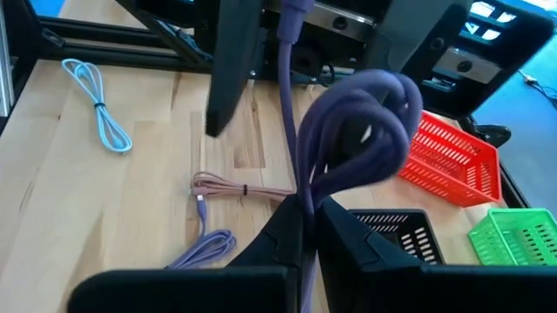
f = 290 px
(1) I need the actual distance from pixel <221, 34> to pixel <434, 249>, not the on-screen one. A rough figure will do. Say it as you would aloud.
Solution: thirty-six centimetres
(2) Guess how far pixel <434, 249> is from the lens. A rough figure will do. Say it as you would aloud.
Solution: thirty-three centimetres
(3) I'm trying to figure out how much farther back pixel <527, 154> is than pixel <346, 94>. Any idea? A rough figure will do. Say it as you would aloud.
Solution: one hundred ninety-three centimetres
